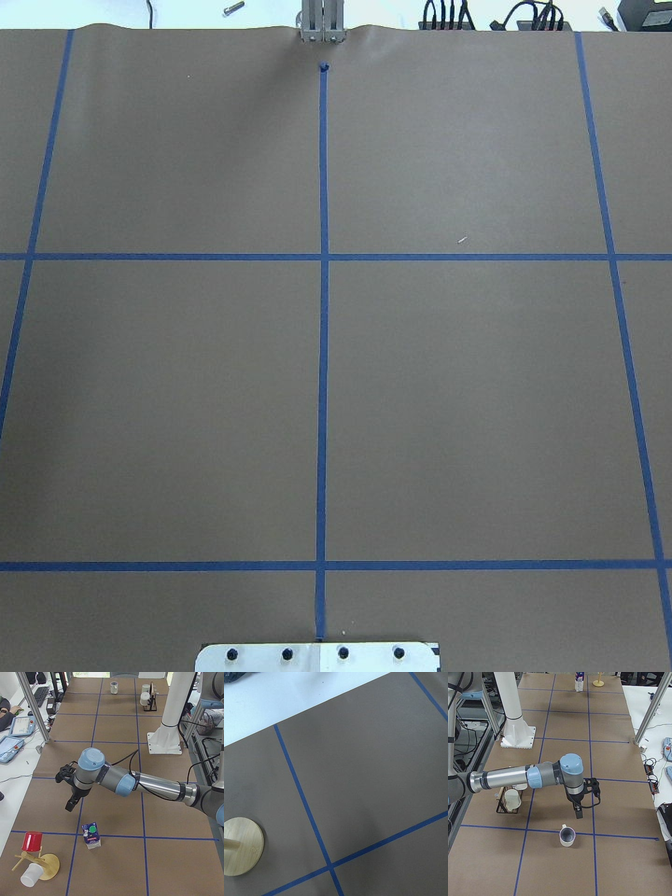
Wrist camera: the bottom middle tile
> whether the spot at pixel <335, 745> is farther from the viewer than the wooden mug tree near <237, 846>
yep
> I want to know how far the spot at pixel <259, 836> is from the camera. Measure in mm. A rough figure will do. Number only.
485
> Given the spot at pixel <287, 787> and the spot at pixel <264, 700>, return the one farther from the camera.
spot at pixel <264, 700>
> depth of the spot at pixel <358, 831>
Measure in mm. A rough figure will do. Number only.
475
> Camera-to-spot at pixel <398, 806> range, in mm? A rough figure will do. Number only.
484
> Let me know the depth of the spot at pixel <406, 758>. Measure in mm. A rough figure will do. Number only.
520
